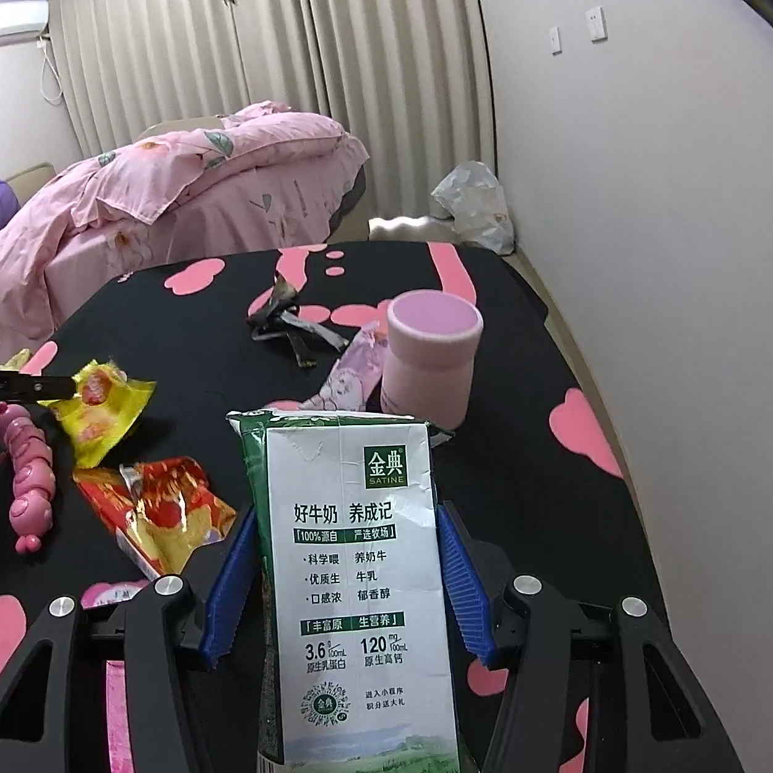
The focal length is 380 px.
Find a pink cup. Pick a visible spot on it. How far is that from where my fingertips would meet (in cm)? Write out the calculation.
Where the fingertips would meet: pixel (349, 522), depth: about 12.9 cm
Pink cup: pixel (433, 328), depth: about 17.7 cm
Ahead = object depth - fingertip depth = 17.7 - 12.9 = 4.8 cm
Right of the fingertips: about 4.0 cm
Down from the fingertips: about -7.9 cm
Total distance = sqrt(ahead^2 + right^2 + down^2) = sqrt(4.8^2 + 4.0^2 + (-7.9)^2) = 10.1 cm
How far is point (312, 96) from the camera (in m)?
1.538
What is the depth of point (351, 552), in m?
0.099
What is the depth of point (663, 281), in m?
0.490
